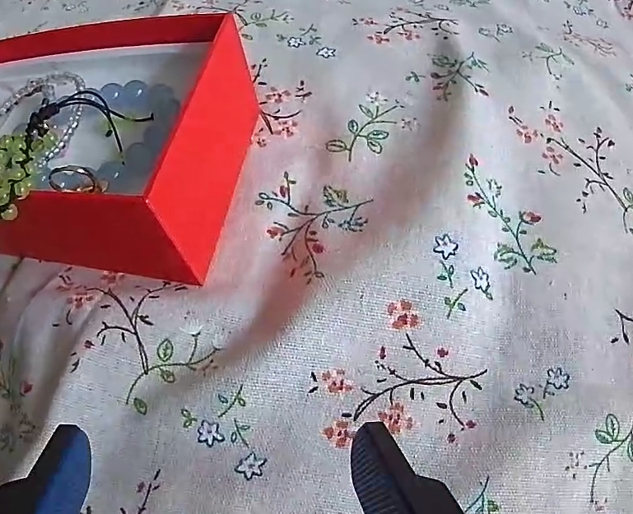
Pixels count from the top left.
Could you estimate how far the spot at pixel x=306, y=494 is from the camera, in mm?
148 millimetres.
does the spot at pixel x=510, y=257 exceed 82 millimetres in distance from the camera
yes
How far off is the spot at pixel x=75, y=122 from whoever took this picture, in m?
The depth is 0.169 metres.
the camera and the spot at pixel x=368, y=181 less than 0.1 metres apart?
no
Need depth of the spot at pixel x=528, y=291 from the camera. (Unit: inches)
Maybe 7.2 inches.
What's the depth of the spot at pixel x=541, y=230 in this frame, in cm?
About 19.4 centimetres from the camera.
